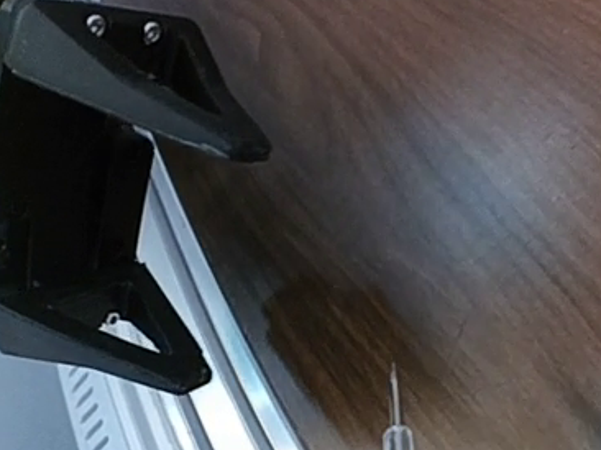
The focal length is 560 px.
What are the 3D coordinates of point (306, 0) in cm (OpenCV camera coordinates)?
(0.0, -14.3, 33.8)

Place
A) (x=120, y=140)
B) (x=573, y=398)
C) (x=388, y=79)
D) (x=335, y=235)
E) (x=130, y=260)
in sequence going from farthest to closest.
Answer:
(x=388, y=79) > (x=335, y=235) > (x=130, y=260) > (x=120, y=140) > (x=573, y=398)

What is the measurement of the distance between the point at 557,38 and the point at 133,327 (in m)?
0.225

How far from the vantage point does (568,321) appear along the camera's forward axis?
0.178 metres

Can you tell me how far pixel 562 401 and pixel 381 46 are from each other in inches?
7.84

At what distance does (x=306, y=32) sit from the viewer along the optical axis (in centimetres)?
32.3

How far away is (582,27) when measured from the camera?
0.224 metres

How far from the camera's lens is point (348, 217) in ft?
0.816

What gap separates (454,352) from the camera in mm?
197

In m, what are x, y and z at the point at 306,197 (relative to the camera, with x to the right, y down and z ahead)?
(0.003, -0.013, 0.267)

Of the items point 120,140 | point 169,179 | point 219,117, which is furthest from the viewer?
point 169,179

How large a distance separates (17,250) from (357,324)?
13.5 cm

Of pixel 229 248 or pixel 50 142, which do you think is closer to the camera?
pixel 50 142

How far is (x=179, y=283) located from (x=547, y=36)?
0.722ft

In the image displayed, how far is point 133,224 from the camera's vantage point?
208mm

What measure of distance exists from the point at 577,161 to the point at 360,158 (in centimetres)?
10.0

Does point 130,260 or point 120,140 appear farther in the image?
point 130,260

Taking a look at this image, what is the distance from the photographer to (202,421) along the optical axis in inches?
9.67

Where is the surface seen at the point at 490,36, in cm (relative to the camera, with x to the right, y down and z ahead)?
(8.9, -9.3, 24.9)

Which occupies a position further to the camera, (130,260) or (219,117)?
(130,260)

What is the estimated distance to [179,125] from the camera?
13.0 cm

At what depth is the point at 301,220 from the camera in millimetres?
263

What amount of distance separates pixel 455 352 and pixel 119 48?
15.6 cm
